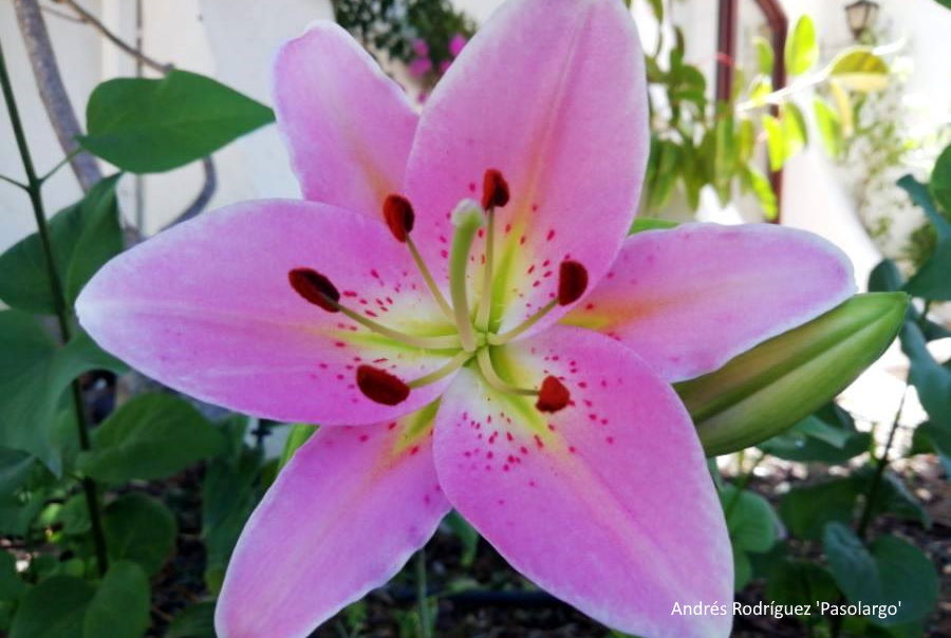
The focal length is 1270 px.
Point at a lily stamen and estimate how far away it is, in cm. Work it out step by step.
Position in the image: (332, 304)
Endpoints: (287, 277), (457, 346)
Size in the image = √((457 - 287)² + (346 - 277)²) = 183 px
Real size ≈ 5.3 cm
Depth = focal length · real size / size in the image = 1270 · 5.3 / 183 = 36.8 cm
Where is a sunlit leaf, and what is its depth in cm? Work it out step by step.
Position in the image: (166, 120)
Endpoints: (86, 127), (269, 110)
Size in the image = √((269 - 86)² + (127 - 110)²) = 184 px
Real size ≈ 8.2 cm
Depth = focal length · real size / size in the image = 1270 · 8.2 / 184 = 56.6 cm
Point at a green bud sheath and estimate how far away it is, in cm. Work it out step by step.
Position in the image: (790, 373)
Endpoints: (697, 430), (907, 303)
Size in the image = √((907 - 697)² + (430 - 303)²) = 245 px
Real size ≈ 7.0 cm
Depth = focal length · real size / size in the image = 1270 · 7.0 / 245 = 36.3 cm
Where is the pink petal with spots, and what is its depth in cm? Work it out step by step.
Position in the image: (257, 315)
Endpoints: (82, 296), (441, 324)
Size in the image = √((441 - 82)² + (324 - 296)²) = 360 px
Real size ≈ 10.4 cm
Depth = focal length · real size / size in the image = 1270 · 10.4 / 360 = 36.7 cm
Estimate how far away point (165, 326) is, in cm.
36.2
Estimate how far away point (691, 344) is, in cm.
36.0
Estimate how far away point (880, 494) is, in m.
0.848
